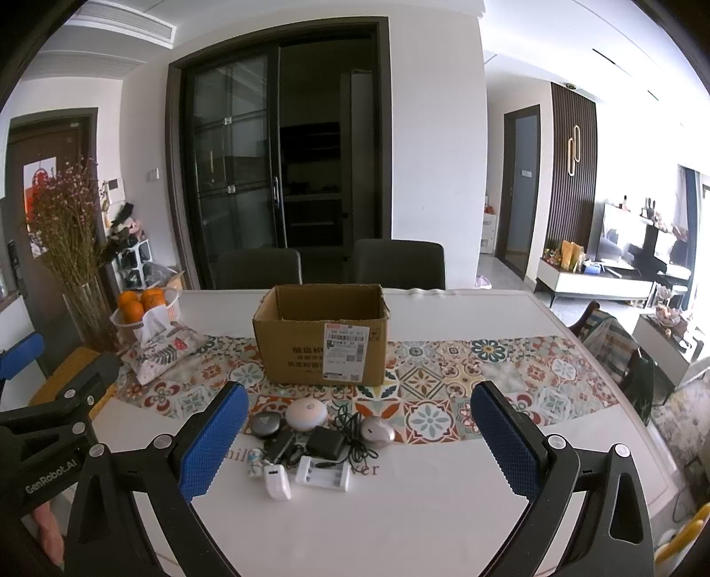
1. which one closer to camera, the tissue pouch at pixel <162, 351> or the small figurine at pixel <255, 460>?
The small figurine.
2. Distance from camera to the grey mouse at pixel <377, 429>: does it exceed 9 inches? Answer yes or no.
Yes.
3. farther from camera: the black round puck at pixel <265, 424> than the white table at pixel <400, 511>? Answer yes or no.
Yes.
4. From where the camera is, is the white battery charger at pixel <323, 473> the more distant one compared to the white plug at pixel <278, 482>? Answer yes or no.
Yes.
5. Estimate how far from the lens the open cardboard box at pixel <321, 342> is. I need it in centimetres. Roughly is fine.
47 centimetres.
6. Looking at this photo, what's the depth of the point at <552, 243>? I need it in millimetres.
2354 millimetres.
